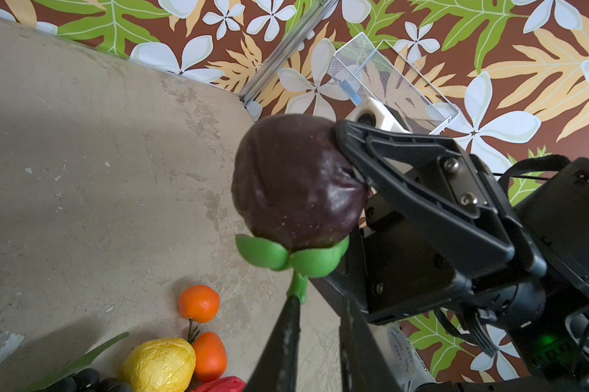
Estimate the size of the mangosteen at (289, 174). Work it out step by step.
True size ≈ 5.3 cm
Opposite edges: (262, 119), (325, 247)
Size in pixels = √((325 − 262)² + (247 − 119)²) = 143 px
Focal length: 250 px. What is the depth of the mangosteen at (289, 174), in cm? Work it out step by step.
Depth = focal length × true size ÷ size in pixels = 250 × 5.3 ÷ 143 = 9.3 cm
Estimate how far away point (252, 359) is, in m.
0.318
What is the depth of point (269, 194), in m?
0.092
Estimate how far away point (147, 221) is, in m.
0.321
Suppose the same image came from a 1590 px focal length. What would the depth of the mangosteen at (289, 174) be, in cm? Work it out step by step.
Depth = focal length × true size ÷ size in pixels = 1590 × 5.3 ÷ 143 = 58.9 cm
